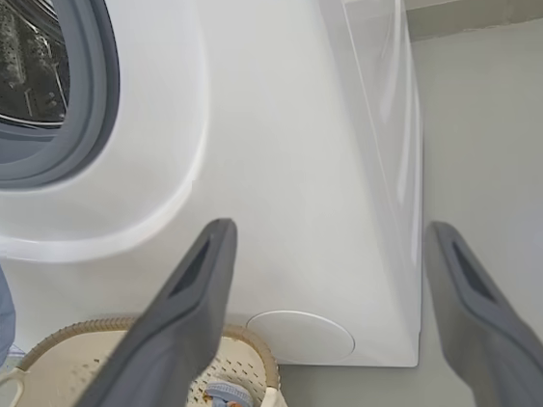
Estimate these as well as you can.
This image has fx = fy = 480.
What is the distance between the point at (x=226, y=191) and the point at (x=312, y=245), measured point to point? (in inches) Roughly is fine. 3
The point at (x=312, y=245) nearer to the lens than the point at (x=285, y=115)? no
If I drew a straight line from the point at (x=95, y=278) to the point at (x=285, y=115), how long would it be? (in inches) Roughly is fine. 11
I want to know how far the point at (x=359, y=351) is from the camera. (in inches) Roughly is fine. 19
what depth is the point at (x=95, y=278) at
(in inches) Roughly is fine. 19
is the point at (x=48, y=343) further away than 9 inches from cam yes
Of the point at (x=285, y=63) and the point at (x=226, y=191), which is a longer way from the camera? point at (x=226, y=191)
